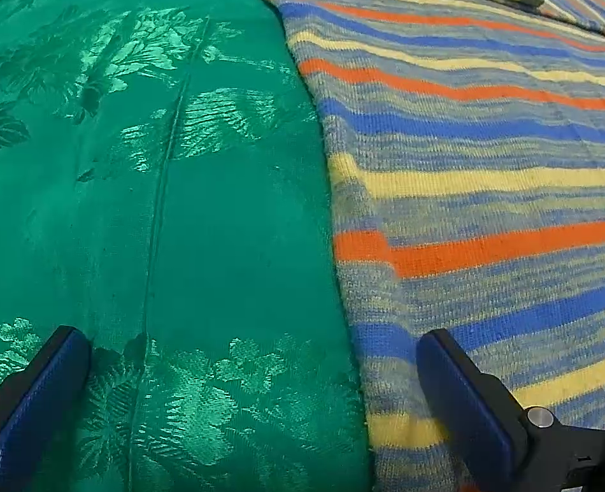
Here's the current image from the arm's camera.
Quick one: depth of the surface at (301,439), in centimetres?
9cm

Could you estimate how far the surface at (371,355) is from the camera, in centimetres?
10cm

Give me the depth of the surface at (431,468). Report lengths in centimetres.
8cm

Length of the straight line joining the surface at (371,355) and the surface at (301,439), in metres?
0.03m

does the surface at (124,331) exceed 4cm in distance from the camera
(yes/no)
yes

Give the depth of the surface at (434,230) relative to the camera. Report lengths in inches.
5in

